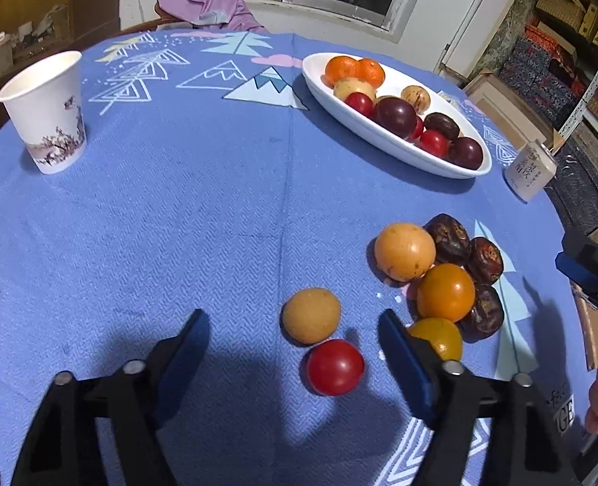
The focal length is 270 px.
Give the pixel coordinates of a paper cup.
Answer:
[46, 112]

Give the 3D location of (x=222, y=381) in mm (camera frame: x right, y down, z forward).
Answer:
(-36, 65, 112)

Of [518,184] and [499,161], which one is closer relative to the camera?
[518,184]

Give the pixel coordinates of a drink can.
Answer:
[531, 171]

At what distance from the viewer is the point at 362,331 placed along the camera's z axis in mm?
143

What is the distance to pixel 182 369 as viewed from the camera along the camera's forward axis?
78 mm

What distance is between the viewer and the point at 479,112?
47.5 cm

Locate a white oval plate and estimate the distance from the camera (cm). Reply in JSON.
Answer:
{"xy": [385, 134], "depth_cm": 19.7}

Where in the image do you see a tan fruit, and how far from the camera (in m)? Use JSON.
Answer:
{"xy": [310, 316], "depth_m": 0.120}

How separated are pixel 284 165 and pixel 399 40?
1.402 m

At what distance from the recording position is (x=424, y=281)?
0.151m

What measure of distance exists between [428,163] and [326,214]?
4.23 inches

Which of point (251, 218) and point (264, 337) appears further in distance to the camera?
point (251, 218)

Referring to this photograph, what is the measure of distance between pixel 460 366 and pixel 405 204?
16.4cm

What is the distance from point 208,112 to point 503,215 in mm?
352

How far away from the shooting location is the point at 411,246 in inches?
5.82

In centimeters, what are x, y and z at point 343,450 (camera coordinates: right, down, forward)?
(2.3, 10.4, 10.4)

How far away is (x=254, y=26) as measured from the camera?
27.03 inches

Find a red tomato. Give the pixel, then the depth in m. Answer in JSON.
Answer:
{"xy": [334, 366], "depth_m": 0.108}

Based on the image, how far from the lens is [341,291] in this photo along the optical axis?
0.154 m

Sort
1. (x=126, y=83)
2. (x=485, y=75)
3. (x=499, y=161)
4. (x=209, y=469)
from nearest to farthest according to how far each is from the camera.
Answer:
(x=209, y=469) → (x=126, y=83) → (x=499, y=161) → (x=485, y=75)

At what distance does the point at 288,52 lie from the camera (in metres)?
0.341
